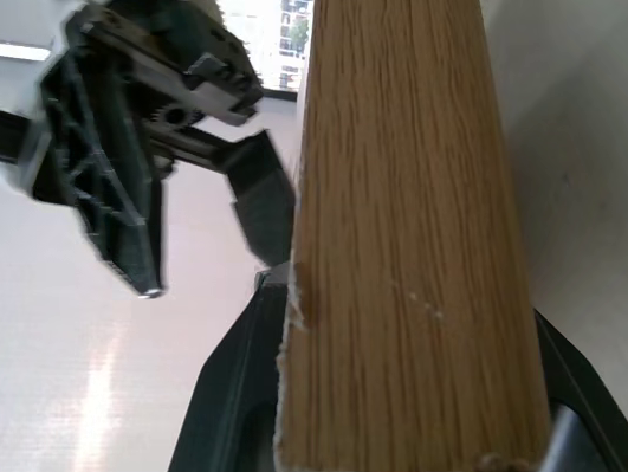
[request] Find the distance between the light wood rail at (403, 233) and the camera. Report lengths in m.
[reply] 0.063 metres.
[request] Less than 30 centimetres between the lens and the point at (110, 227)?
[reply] Yes.
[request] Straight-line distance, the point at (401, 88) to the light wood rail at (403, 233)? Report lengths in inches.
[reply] 1.1 inches.
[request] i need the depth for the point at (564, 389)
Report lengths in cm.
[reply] 6.4 centimetres.
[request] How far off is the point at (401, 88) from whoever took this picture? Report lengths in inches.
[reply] 3.0 inches.
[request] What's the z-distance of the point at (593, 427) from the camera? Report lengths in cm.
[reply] 6.0 centimetres.
